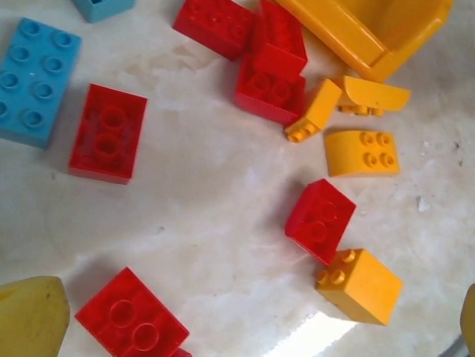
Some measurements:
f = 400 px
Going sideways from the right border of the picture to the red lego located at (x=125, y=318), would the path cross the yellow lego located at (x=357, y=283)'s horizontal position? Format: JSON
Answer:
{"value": "yes"}
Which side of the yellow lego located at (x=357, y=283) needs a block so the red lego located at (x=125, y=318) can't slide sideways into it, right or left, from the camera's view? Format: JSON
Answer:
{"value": "left"}
